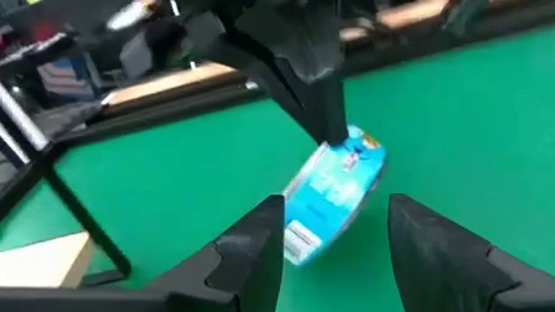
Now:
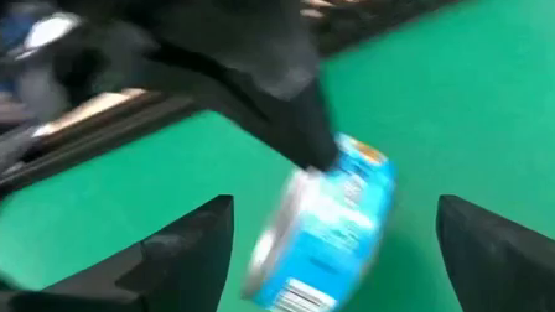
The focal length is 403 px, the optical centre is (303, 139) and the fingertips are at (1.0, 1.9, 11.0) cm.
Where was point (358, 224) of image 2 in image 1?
[348, 188]
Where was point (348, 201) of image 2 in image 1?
[344, 169]
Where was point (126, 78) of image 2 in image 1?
[200, 51]
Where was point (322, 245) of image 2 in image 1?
[319, 197]
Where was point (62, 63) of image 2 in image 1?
[153, 35]
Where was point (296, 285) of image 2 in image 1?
[295, 225]
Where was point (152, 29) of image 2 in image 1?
[225, 19]
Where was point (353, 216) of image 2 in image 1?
[346, 180]
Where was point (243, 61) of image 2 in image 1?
[286, 52]
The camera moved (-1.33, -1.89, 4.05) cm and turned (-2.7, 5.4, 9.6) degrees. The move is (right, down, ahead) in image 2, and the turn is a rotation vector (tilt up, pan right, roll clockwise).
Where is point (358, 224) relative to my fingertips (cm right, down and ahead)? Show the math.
Same point in image 1: (348, 188)
Lens distortion: small
Without the rotation = (348, 188) rotated by (2.7, -5.4, -9.6) degrees = (316, 164)
Shift in y = 164 - 224 = -60 px
Pixels from centre = 164 - 139 = 25 px
Depth = (focal length · move down - pixels from centre · move ahead) / shift = (403 · (-1.89) - 25 · 4.05) / (-60) = (-761.67 - 101.25) / (-60) = -862.92 / (-60) = 14.4 cm
Right of the camera = (x - centre x) · depth / focal length = (358 - 303) · 14.4 / 403 = 2.0 cm
Down from the camera = (y - centre y) · depth / focal length = (224 - 139) · 14.4 / 403 = 3.0 cm
From the fingertips = (right, down, depth) - fingertips = (2.0, 3.0, 14.4) - (1.0, 1.9, 11.0) = (1.0, 1.1, 3.4) cm
Between the fingers? no
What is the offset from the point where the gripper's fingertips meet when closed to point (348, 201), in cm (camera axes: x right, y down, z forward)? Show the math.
Same point in image 1: (344, 169)
Lens distortion: small
Without the rotation = (344, 169) rotated by (2.7, -5.4, -9.6) degrees = (309, 146)
Shift in y = 146 - 201 = -55 px
Pixels from centre = 146 - 139 = 7 px
Depth = (focal length · move down - pixels from centre · move ahead) / shift = (403 · (-1.89) - 7 · 4.05) / (-55) = (-761.67 - 28.35) / (-55) = -790.02 / (-55) = 14.4 cm
Right of the camera = (x - centre x) · depth / focal length = (348 - 303) · 14.4 / 403 = 1.6 cm
Down from the camera = (y - centre y) · depth / focal length = (201 - 139) · 14.4 / 403 = 2.2 cm
From the fingertips = (right, down, depth) - fingertips = (1.6, 2.2, 14.4) - (1.0, 1.9, 11.0) = (0.6, 0.3, 3.4) cm
Between the fingers? no
